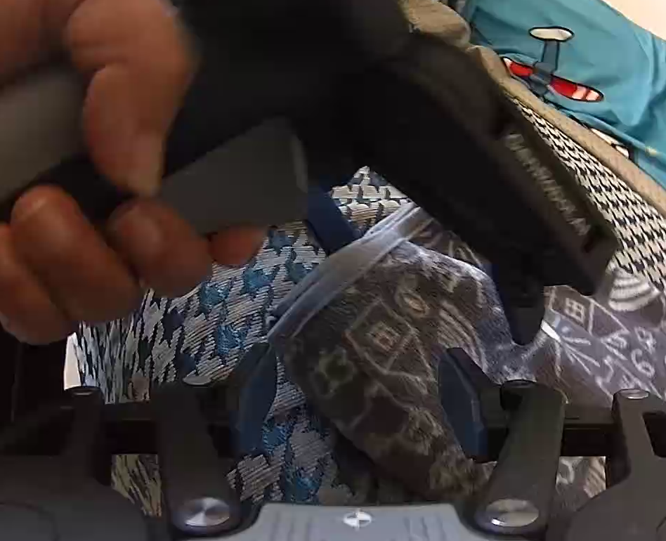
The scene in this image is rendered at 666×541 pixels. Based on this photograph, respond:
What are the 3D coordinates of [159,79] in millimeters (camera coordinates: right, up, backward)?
(-34, 37, -93)

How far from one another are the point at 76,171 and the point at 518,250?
120 millimetres

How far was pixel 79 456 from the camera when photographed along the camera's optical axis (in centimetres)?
6.7

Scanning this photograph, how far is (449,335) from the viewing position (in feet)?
0.635

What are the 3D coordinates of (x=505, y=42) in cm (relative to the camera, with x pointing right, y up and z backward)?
(24.9, 32.8, -67.8)

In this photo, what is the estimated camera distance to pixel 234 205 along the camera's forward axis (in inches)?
5.40

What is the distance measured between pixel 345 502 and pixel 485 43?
71.9 centimetres

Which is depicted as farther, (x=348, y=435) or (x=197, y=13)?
(x=348, y=435)

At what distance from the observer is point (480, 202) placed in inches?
5.57

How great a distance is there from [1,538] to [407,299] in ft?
0.548

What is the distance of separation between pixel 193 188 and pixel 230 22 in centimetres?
4.2

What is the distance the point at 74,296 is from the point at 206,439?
0.185ft

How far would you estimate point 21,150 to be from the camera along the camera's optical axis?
9.3 cm

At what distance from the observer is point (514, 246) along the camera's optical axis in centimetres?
14.7

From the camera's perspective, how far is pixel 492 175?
0.129m

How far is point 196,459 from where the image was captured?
2.74 inches

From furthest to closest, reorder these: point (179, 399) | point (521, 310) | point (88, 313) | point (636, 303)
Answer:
point (636, 303) → point (521, 310) → point (88, 313) → point (179, 399)

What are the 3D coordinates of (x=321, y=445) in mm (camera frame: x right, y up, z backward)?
(-4, -62, -178)

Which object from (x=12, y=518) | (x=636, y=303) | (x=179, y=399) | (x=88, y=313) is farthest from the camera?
(x=636, y=303)

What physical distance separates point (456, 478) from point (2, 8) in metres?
0.175

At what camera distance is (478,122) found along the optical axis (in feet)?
0.398

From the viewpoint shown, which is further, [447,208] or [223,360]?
[223,360]

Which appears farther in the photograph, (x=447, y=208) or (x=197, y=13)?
(x=447, y=208)
